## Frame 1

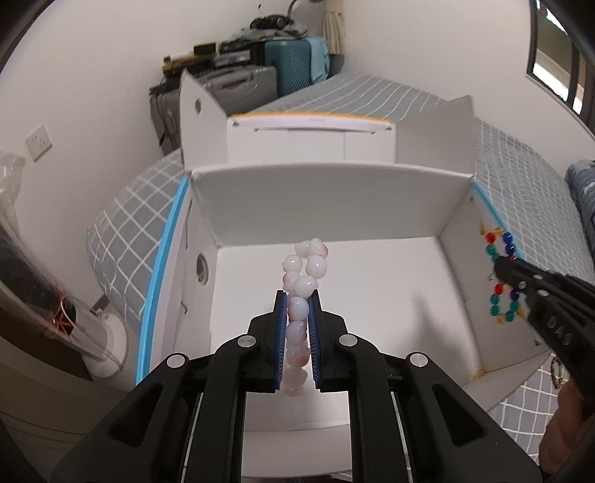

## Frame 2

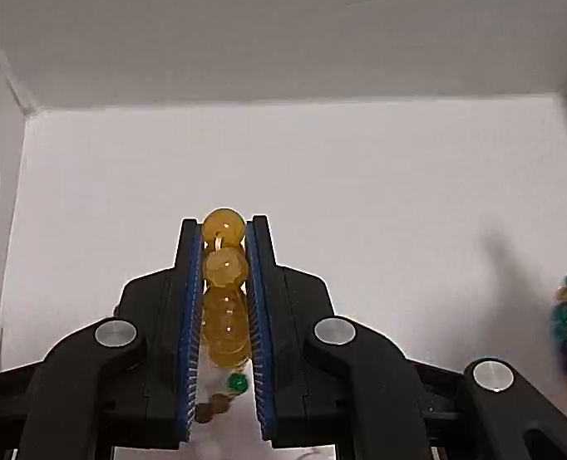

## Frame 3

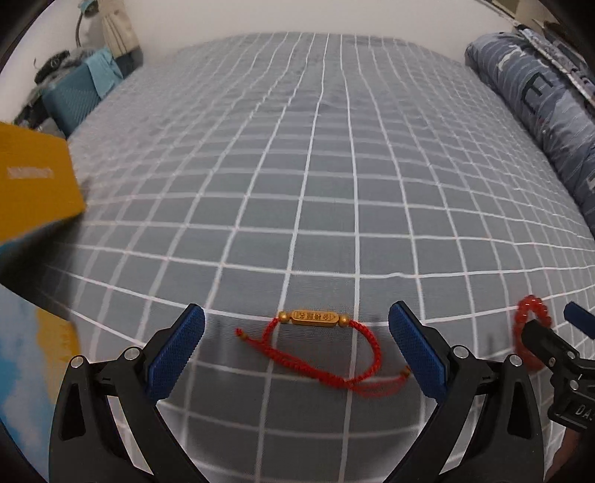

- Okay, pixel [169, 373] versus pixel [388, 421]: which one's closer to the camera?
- Pixel [169, 373].
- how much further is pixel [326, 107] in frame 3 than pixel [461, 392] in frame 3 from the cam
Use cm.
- 27.1 cm.
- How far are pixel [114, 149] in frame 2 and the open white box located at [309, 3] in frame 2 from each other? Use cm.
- 11.6 cm.
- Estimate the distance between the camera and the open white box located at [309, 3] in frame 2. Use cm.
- 19.4 cm.
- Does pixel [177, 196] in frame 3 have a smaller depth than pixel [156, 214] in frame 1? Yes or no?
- Yes.
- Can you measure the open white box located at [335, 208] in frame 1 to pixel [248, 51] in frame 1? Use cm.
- 79.8 cm.
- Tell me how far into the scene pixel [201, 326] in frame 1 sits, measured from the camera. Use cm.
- 20.2 cm.
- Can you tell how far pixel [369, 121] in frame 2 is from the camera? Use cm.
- 26.0 cm.
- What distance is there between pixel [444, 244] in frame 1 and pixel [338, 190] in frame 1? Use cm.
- 19.8 cm.
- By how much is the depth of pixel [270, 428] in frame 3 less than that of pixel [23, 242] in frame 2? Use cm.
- 11.2 cm.
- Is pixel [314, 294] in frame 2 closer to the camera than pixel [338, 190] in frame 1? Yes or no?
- Yes.
